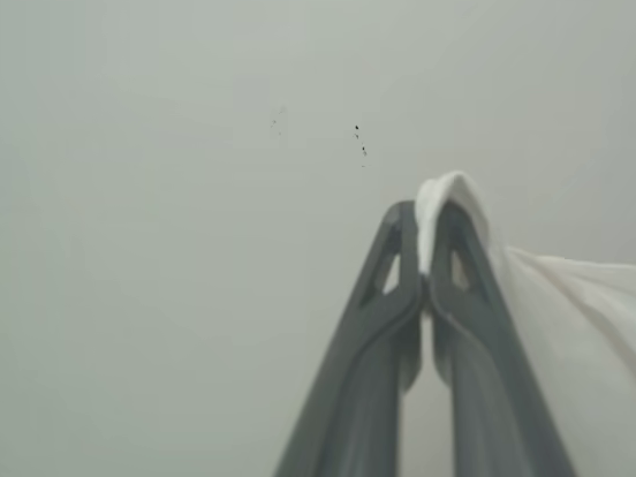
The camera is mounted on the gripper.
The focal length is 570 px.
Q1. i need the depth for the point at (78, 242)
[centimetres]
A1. I'd estimate 54.2 centimeters.

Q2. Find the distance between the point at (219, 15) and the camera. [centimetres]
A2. Roughly 51.7 centimeters from the viewpoint.

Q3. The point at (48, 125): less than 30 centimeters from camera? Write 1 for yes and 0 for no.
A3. 0

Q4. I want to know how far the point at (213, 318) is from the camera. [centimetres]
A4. It's 55.4 centimeters away.

